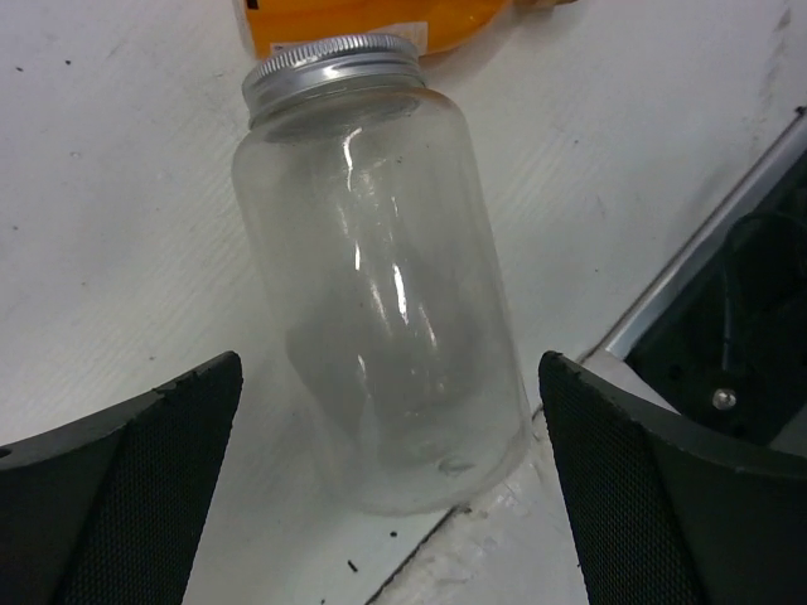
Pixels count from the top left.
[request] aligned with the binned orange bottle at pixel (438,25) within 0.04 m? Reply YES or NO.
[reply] NO
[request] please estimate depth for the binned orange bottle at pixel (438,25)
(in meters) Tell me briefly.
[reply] Maybe 0.155 m.
